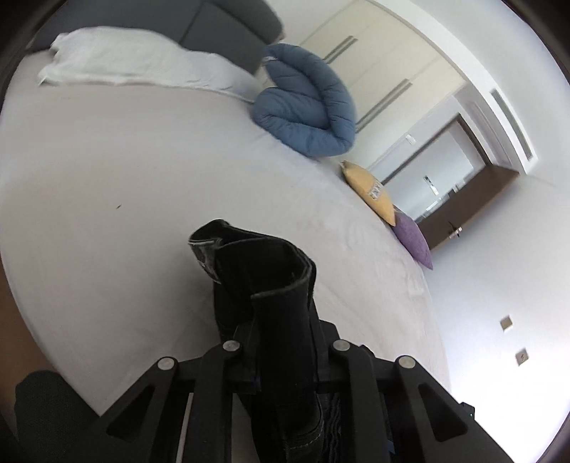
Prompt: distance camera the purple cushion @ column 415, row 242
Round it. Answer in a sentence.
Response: The purple cushion @ column 415, row 242 has a depth from the camera of 1.15 m.

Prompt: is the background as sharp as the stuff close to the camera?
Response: no, the far side of the room looks a bit softer and blurrier.

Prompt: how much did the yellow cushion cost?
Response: i can't tell its price from a photo.

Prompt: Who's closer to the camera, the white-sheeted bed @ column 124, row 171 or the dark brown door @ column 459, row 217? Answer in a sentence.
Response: Between the white-sheeted bed @ column 124, row 171 and the dark brown door @ column 459, row 217, the one more in the foreground is the white-sheeted bed.

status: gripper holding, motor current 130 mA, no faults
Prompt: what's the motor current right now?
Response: 130 mA

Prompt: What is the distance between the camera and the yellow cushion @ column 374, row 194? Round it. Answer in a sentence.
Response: The camera sees the yellow cushion @ column 374, row 194 at a depth of 1.15 m.

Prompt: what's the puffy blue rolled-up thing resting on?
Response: the white-sheeted bed

